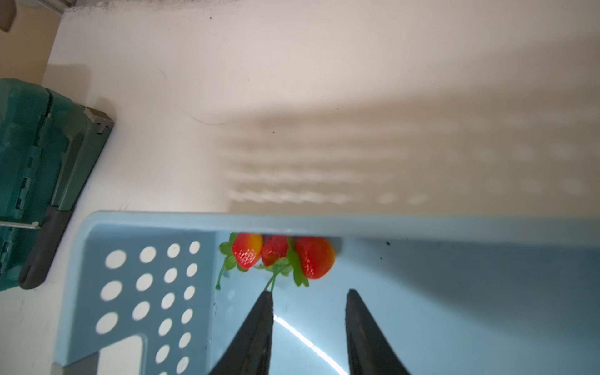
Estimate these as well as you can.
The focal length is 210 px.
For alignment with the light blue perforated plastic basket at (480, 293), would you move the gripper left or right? Hmm, right.
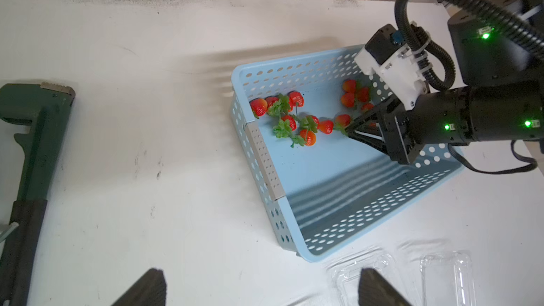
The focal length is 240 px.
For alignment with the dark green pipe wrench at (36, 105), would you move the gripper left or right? Hmm, left.
